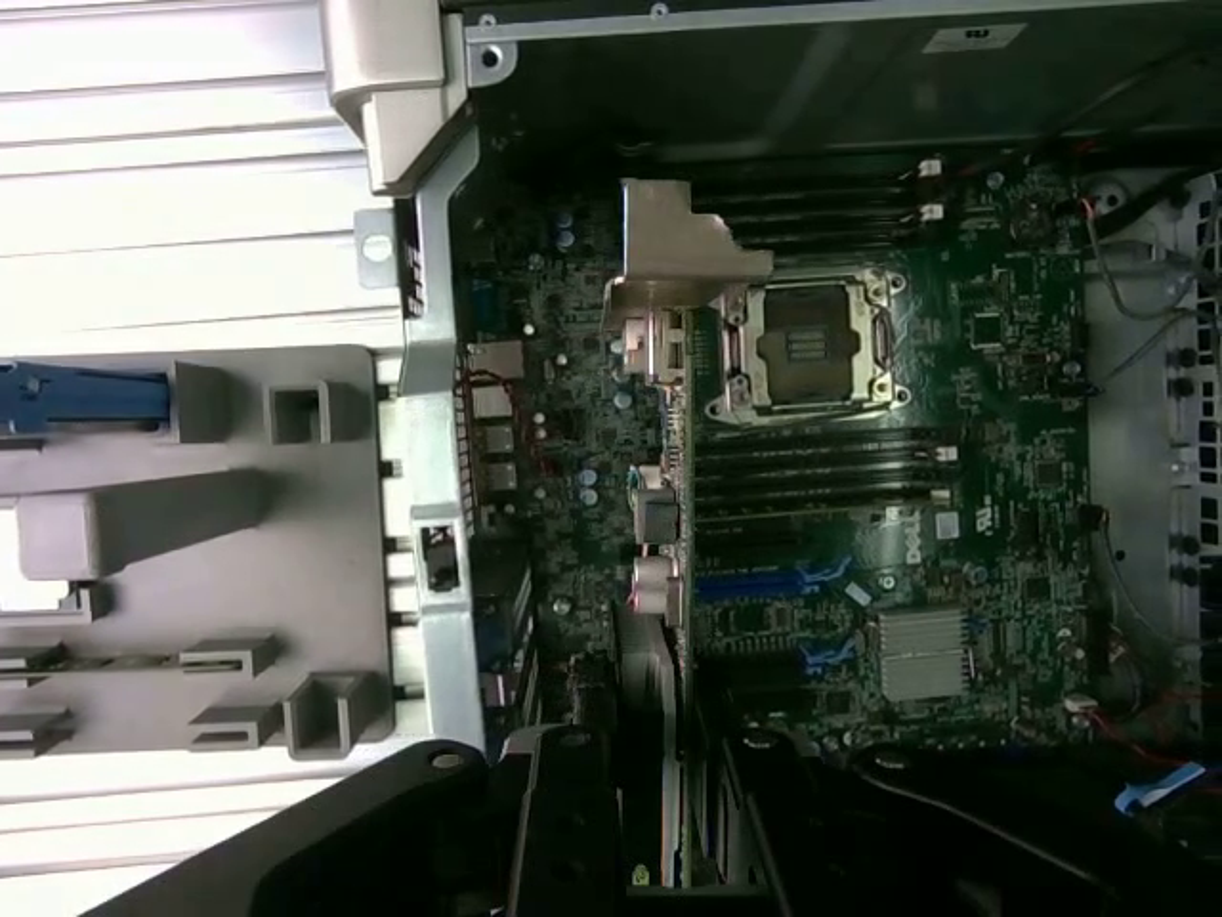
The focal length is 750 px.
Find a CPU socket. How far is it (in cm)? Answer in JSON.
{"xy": [808, 342], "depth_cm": 36.7}
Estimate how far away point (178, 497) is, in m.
0.306
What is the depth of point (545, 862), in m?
0.076
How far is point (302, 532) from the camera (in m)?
0.387
